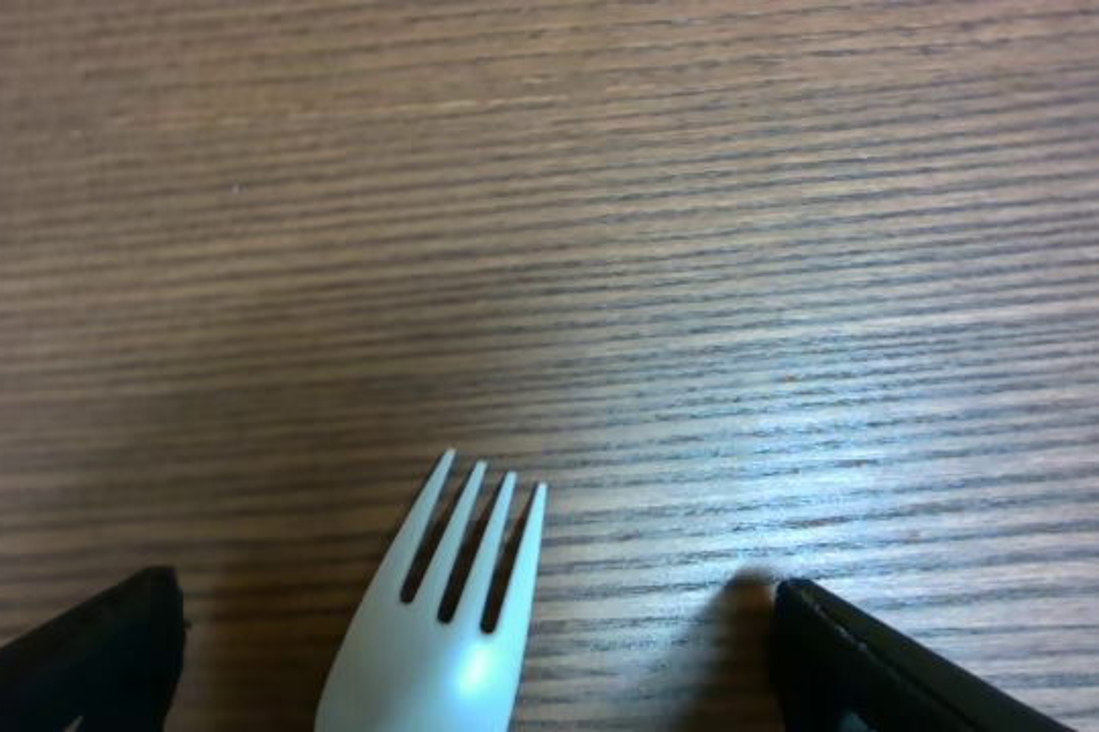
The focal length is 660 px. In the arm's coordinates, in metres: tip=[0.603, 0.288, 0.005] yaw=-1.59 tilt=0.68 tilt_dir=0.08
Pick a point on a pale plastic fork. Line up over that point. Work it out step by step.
Pale plastic fork: at (424, 678)
Going straight down, the gripper lands at: (475, 596)
Gap right in the image ~ -0.007 m
Gap up in the image ~ -0.011 m
Image right, in the arm's axes = (cos(yaw), sin(yaw)) = (cos(-1.59), sin(-1.59)) = (-0.019, -1.000)
Image up, in the arm's axes = (-sin(yaw), cos(yaw)) = (1.000, -0.019)
Move = gap right * image right + gap up * image up = -0.007 * (-0.019, -1.000) + (-0.011) * (1.000, -0.019) = (-0.011, 0.007) m
New position = tip + move = (0.603, 0.288) + (-0.011, 0.007) = (0.592, 0.295) m
Distance to move = sqrt((-0.011)**2 + 0.007**2) = 0.013 m
Lined up before the move (within 0.02 m)? 0.013 < 0.02, so yes
